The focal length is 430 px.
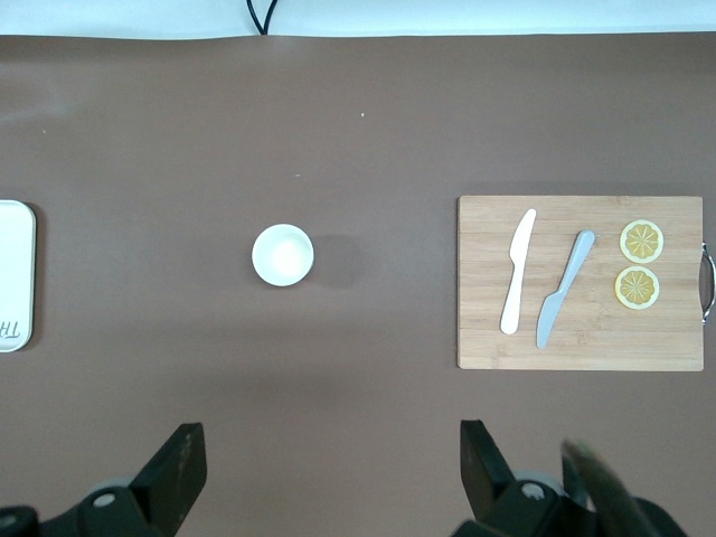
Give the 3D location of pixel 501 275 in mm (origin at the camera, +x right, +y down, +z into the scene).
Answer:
(191, 8, 586)

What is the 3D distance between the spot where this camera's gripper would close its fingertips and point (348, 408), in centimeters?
46.2

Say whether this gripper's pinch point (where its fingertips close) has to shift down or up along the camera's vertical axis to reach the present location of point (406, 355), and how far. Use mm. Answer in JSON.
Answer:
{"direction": "down", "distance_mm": 59}

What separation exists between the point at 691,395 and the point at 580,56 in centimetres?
49.5

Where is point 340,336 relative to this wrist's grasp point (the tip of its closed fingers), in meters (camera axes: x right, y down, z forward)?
(-0.017, 0.033, 0.445)

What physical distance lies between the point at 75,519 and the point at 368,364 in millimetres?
519

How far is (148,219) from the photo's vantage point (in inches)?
24.54

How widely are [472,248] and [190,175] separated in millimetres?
413

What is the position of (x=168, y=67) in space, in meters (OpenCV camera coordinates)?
(-0.281, -0.296, 0.626)

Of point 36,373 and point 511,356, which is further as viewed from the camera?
point 36,373

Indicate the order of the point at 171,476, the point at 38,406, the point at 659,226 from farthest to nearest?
the point at 38,406 → the point at 659,226 → the point at 171,476

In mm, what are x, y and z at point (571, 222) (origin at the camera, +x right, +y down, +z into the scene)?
(286, -65, 585)

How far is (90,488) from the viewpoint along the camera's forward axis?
617mm

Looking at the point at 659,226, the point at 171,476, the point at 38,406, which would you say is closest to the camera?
the point at 171,476

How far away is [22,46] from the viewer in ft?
2.081

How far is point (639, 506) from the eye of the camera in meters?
0.094

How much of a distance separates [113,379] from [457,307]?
0.502 metres

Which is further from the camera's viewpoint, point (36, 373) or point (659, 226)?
point (36, 373)

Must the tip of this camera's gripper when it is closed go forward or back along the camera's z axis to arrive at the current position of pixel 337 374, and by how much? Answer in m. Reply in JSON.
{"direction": "forward", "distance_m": 0.443}

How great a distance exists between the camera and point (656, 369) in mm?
584

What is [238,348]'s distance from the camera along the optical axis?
24.17 inches

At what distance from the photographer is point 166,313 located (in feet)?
2.032

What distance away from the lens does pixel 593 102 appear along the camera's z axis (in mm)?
601

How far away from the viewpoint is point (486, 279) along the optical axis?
588 millimetres

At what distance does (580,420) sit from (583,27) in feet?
1.803

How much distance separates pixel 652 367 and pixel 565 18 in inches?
19.69

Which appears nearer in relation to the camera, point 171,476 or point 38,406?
point 171,476
